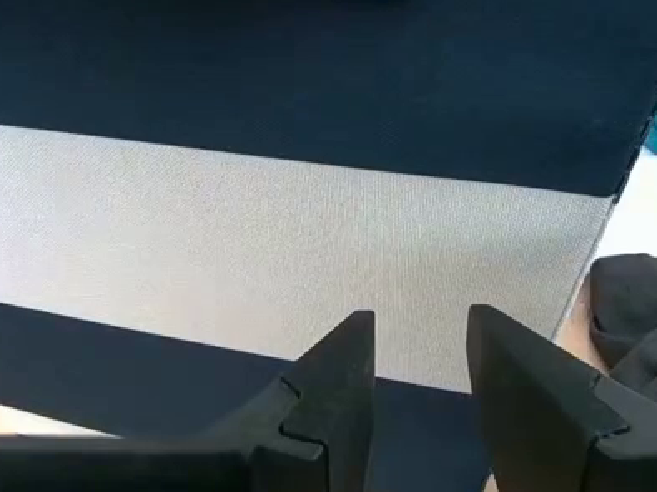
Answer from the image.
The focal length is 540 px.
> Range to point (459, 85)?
around 87 mm
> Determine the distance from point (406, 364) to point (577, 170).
around 65 mm
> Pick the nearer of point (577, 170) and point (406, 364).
point (577, 170)
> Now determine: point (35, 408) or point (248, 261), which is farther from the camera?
point (35, 408)
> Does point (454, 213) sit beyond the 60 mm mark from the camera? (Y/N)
Y
